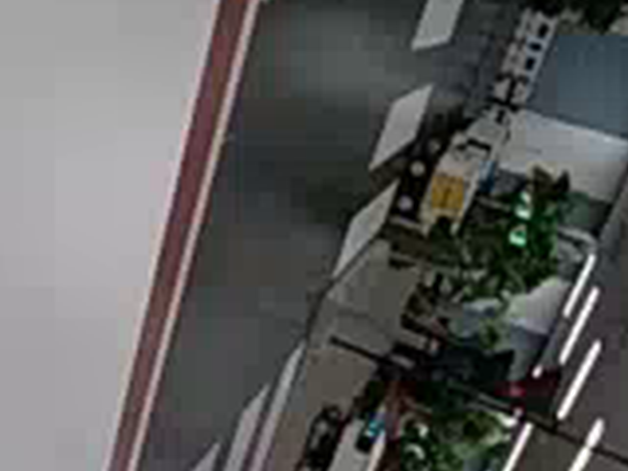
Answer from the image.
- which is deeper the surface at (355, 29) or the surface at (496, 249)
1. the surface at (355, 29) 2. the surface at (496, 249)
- 2
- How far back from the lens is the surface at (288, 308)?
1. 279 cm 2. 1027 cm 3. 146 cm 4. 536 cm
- 4
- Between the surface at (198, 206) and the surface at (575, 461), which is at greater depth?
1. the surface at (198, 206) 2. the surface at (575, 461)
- 2
